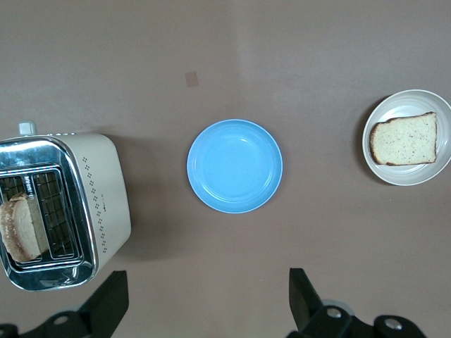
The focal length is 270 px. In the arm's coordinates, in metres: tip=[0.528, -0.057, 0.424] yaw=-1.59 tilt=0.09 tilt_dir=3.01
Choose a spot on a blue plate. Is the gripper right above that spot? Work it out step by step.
Blue plate: pixel (235, 165)
Where the gripper would land: (224, 165)
Gap right in the picture ≈ 0.022 m
Gap up in the picture ≈ 0.000 m
Picture right, in the arm's axes = (cos(yaw), sin(yaw)) = (cos(-1.59), sin(-1.59)) = (-0.019, -1.000)
Picture up, in the arm's axes = (-sin(yaw), cos(yaw)) = (1.000, -0.019)
Move = gap right * picture right + gap up * picture up = 0.022 * (-0.019, -1.000) + 0.000 * (1.000, -0.019) = (0.000, -0.022) m
Target = tip + move = (0.528, -0.057) + (0.000, -0.022) = (0.528, -0.079) m
Length of the move = sqrt(0.000^2 + (-0.022)^2) = 0.022 m
Lined up (within 0.02 m)? 0.022 >= 0.02, so no
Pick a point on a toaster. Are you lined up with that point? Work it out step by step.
Toaster: pixel (102, 190)
Where the gripper would land: (224, 165)
Gap right in the picture ≈ -0.214 m
Gap up in the picture ≈ -0.022 m
Picture right, in the arm's axes = (cos(yaw), sin(yaw)) = (cos(-1.59), sin(-1.59)) = (-0.019, -1.000)
Picture up, in the arm's axes = (-sin(yaw), cos(yaw)) = (1.000, -0.019)
Move = gap right * picture right + gap up * picture up = -0.214 * (-0.019, -1.000) + (-0.022) * (1.000, -0.019) = (-0.018, 0.214) m
Target = tip + move = (0.528, -0.057) + (-0.018, 0.214) = (0.510, 0.157) m
Length of the move = sqrt((-0.018)^2 + 0.214^2) = 0.215 m
Lined up (within 0.02 m)? 0.215 >= 0.02, so no
